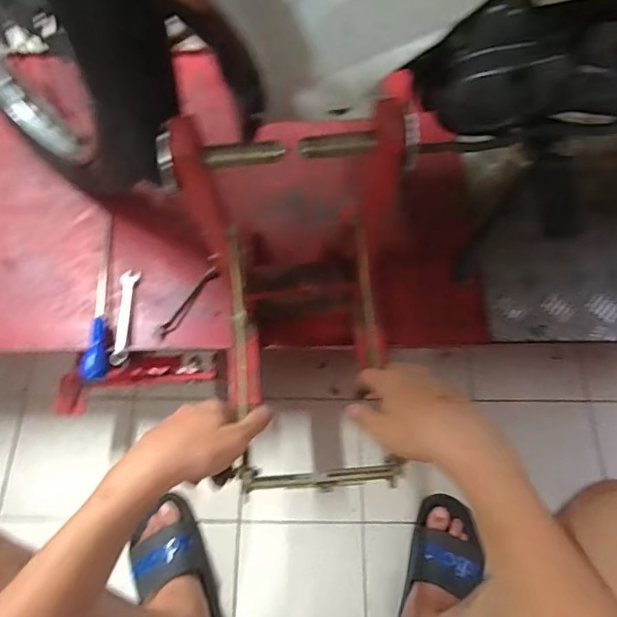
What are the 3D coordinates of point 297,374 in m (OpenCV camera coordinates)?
(-0.020, 0.122, 0.883)

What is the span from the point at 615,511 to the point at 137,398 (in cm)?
73.1

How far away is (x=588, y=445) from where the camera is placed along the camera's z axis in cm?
81.4

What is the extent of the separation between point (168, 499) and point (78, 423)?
22.0cm

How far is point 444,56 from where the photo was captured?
503mm

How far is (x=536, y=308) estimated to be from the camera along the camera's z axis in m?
0.72

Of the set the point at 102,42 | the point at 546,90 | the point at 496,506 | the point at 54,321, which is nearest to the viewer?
the point at 496,506

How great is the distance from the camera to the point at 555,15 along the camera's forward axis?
0.43m

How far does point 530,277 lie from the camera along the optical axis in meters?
0.72

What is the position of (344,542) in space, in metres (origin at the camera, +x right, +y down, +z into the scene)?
(0.057, 0.370, 0.758)

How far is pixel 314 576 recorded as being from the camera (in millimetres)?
743

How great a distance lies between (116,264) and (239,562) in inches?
19.77

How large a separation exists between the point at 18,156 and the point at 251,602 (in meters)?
0.82

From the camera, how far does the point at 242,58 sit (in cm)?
38.8

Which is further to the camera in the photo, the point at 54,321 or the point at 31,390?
the point at 31,390

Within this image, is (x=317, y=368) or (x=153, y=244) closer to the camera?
(x=153, y=244)

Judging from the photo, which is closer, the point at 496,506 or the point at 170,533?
the point at 496,506

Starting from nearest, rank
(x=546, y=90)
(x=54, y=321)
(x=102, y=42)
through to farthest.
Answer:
(x=102, y=42), (x=546, y=90), (x=54, y=321)

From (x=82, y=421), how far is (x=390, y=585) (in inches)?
22.70

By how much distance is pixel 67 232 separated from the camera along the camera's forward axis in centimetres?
76.0

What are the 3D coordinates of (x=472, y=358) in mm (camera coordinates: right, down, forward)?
(295, 90, 861)

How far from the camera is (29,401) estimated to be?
2.776 feet

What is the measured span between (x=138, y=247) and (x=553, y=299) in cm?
64.2
